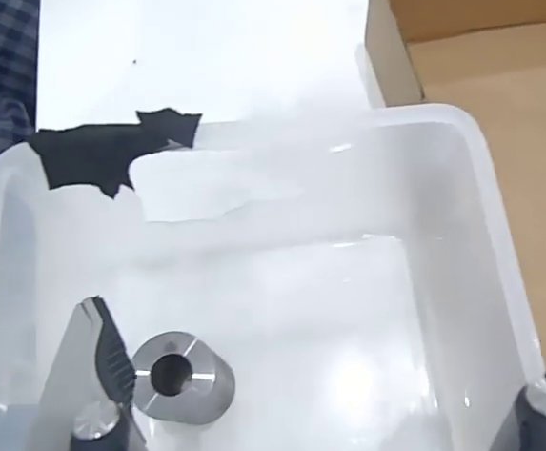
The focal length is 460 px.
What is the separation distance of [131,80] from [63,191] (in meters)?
0.151

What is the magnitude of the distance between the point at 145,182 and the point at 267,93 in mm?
141

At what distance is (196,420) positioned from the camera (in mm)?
209

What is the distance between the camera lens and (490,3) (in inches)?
12.01

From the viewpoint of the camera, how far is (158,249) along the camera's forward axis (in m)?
0.269

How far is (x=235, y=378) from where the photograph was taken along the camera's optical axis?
23.8 centimetres

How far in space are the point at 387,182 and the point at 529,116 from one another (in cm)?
14.3

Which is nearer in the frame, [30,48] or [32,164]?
[32,164]

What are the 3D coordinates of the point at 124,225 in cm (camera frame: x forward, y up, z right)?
(24.8, -0.1, -7.7)

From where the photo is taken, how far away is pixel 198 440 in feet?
0.745

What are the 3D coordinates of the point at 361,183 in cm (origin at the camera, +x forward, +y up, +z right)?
(22.2, 2.0, 4.2)

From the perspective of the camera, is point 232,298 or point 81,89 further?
point 81,89

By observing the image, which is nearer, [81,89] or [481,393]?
[481,393]

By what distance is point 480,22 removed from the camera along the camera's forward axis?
1.042 feet

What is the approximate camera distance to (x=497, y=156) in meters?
0.278

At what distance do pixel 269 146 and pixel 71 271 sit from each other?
15.0 centimetres

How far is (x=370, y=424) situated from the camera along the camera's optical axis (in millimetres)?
220
